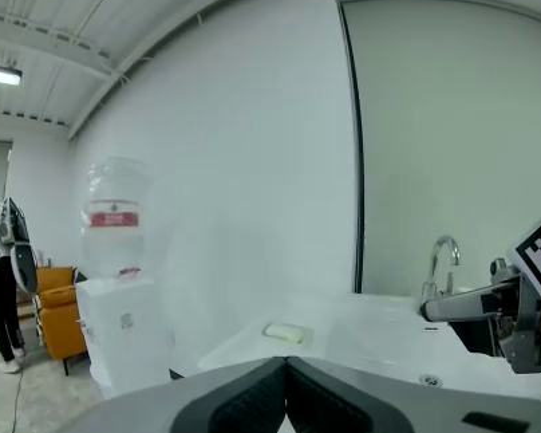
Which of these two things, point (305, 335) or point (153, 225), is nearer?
point (305, 335)

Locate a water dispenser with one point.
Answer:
(117, 278)

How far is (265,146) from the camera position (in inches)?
35.58

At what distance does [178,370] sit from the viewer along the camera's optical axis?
1.068 meters

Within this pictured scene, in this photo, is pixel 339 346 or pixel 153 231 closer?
pixel 339 346

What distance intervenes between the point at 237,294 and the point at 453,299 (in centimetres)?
86.1

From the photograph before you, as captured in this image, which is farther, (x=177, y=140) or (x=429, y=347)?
(x=177, y=140)

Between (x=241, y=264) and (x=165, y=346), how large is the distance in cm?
93.0

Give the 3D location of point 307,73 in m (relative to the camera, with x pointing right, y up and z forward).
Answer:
(0.157, 0.665, 0.859)

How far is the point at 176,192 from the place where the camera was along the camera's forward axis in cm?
116.2

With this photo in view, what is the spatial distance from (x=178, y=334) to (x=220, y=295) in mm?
489

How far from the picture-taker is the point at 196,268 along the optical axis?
1.027 meters

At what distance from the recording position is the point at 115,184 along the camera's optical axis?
0.696 meters

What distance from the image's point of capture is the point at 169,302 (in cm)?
112.4

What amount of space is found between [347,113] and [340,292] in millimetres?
696

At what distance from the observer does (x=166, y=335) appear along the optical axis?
1.131 meters

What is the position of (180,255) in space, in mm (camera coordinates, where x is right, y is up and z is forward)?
(-520, -208, 1097)

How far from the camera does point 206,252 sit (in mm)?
999
